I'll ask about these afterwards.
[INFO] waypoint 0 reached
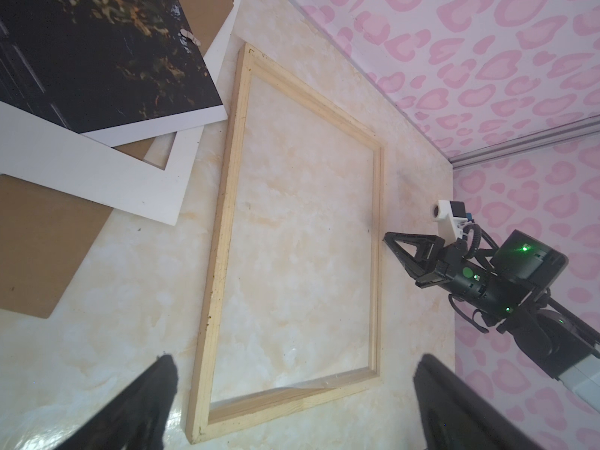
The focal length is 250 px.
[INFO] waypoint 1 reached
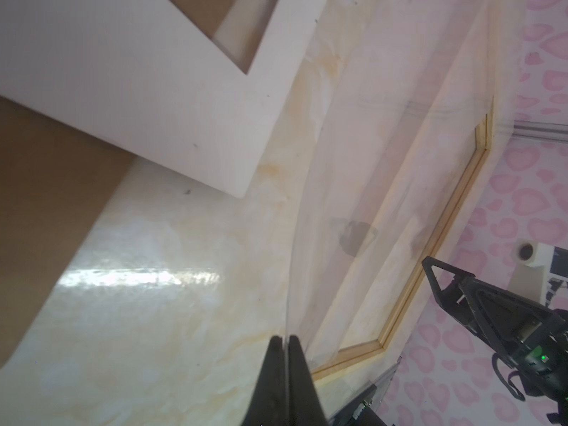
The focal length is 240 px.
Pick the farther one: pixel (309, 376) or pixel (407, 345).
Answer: pixel (407, 345)
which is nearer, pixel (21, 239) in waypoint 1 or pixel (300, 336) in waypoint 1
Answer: pixel (21, 239) in waypoint 1
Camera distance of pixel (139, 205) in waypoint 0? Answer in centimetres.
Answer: 24.4
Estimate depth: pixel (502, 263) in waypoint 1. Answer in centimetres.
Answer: 67.0
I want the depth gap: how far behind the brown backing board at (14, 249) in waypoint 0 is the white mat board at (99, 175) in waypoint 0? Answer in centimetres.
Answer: 3.6
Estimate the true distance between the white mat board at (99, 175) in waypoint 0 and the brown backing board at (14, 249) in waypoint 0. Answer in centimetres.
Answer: 8.0
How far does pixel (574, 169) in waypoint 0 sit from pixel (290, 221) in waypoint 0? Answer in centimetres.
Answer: 76.7
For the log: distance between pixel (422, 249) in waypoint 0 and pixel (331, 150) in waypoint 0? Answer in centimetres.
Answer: 21.9
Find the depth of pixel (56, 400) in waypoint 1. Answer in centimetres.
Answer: 11.0
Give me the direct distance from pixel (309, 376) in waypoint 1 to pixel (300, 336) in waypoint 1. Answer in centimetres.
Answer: 18.9
